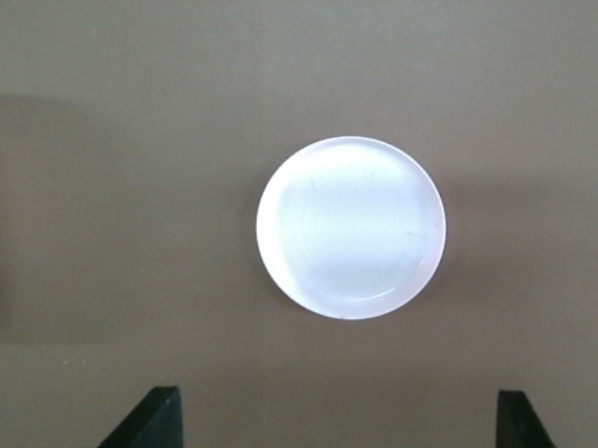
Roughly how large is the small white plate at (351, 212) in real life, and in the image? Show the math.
Real size ~ 18.5 cm
Edges: (257, 227), (444, 227)
Apparent size = 444 - 257 = 187 px
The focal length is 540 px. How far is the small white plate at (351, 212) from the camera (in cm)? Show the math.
Depth = focal length * real size / apparent size = 540 * 18.5 / 187 = 53.4 cm
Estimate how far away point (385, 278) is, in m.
0.551
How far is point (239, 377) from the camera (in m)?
0.578
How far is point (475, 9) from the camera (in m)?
0.503
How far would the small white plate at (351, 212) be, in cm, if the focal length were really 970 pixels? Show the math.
Depth = focal length * real size / apparent size = 970 * 18.5 / 187 = 96.0 cm
